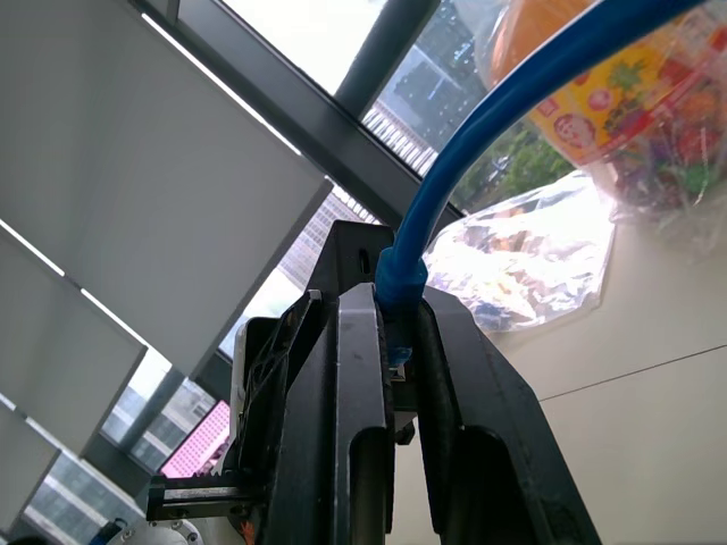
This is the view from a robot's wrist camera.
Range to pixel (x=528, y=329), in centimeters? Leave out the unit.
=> 45.9
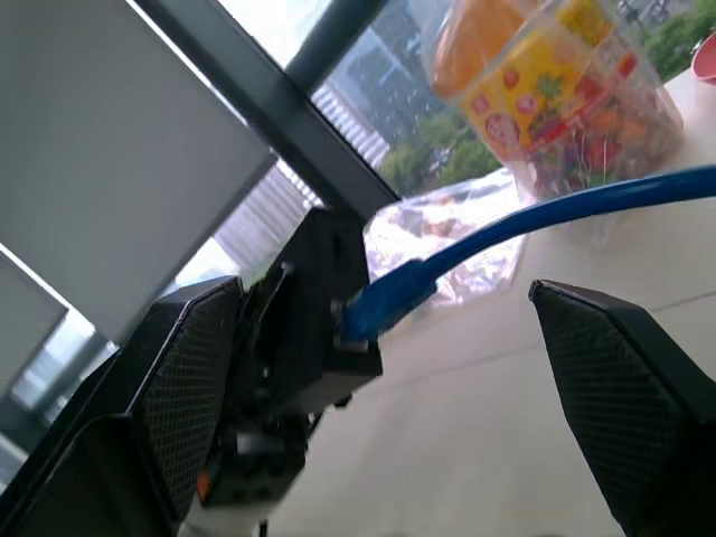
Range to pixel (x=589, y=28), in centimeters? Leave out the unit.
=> 34.4
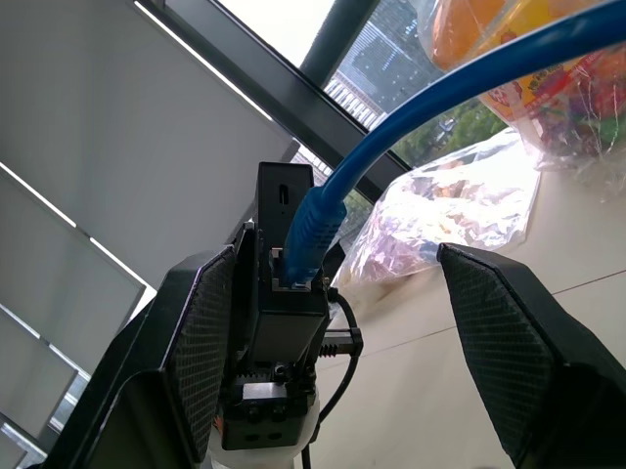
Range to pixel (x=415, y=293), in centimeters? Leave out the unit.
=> 47.4
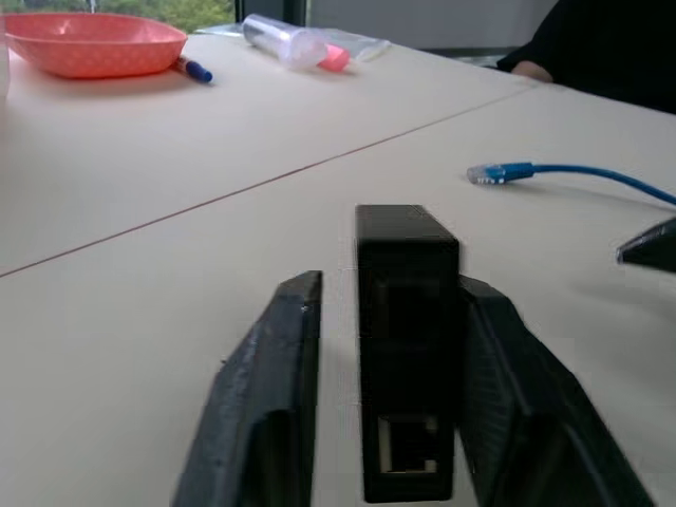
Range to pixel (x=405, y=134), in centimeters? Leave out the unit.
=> 35.0
